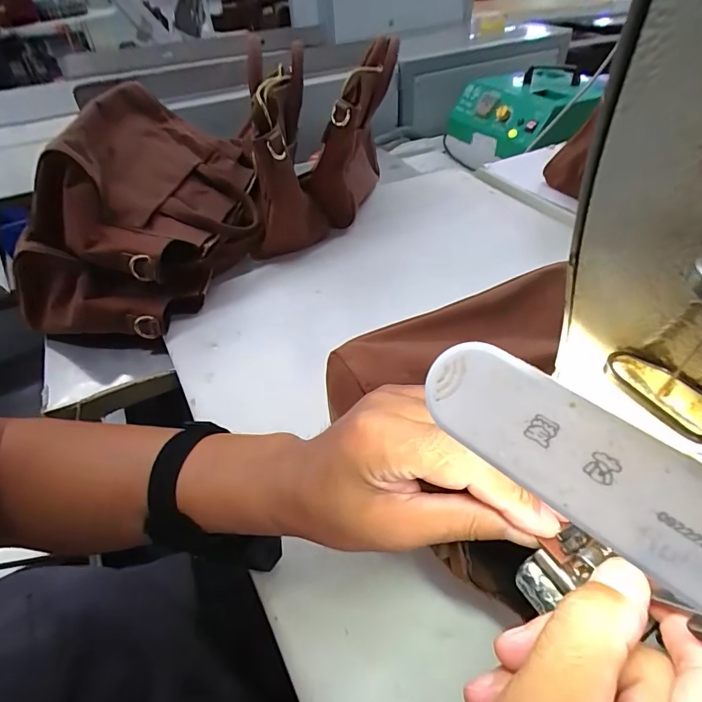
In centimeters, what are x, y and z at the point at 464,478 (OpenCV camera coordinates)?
(4.6, 5.2, 17.9)

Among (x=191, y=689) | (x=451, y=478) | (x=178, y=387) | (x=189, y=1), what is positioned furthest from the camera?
(x=189, y=1)

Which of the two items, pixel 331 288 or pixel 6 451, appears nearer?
pixel 6 451

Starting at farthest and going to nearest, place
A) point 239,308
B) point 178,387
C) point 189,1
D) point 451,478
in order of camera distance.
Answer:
1. point 189,1
2. point 239,308
3. point 178,387
4. point 451,478

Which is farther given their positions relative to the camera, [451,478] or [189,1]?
[189,1]

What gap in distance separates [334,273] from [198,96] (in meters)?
0.887

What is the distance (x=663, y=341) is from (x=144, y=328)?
1.634 ft

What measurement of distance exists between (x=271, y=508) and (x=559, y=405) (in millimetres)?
186

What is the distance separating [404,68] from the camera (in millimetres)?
1259

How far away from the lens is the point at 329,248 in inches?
24.57

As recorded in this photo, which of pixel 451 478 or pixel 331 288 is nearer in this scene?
pixel 451 478

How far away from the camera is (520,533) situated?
19.0cm

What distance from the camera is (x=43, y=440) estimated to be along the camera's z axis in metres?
0.300

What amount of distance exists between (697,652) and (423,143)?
4.389 ft

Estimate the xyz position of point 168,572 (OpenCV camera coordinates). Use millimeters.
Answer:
(-177, 216, 431)

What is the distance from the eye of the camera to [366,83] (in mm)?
592

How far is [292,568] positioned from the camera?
318mm

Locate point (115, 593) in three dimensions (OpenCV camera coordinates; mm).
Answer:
(-220, 227, 416)

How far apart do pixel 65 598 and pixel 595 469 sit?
49.4cm

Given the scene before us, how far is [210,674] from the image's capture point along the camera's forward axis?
1.306 feet

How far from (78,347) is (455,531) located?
20.34 inches

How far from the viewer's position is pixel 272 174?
1.699 ft

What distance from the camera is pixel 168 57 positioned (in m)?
1.238
